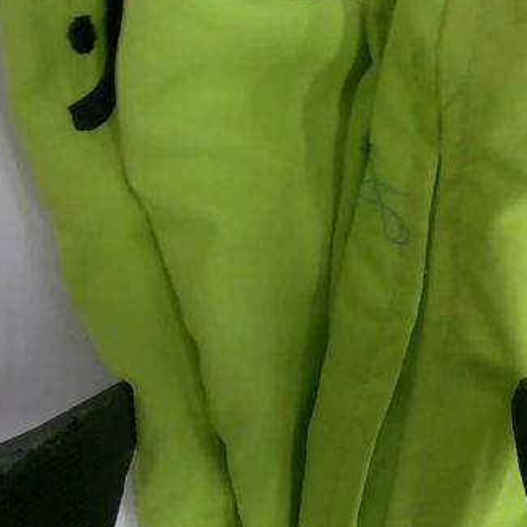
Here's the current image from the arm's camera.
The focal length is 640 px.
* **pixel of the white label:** not found
